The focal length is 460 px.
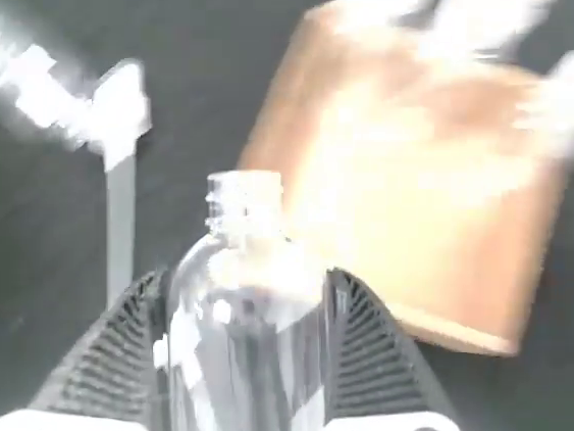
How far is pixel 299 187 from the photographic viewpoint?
29.8 centimetres

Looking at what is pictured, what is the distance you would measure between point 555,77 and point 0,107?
1.221 ft

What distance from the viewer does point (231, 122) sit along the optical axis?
300mm

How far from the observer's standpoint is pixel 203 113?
30.0 cm

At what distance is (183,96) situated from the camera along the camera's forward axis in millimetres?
301

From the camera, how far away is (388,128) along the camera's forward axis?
31.0 centimetres

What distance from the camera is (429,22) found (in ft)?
1.100

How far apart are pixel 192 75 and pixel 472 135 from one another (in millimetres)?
189

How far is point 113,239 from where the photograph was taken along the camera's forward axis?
0.276 metres

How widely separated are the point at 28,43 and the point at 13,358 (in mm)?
204

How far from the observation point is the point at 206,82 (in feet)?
1.001

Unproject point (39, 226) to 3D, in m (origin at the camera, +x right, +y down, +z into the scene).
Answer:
(-0.150, 0.006, 0.275)

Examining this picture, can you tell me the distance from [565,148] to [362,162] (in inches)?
5.30

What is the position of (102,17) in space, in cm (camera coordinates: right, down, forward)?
(-12.5, -13.4, 31.1)
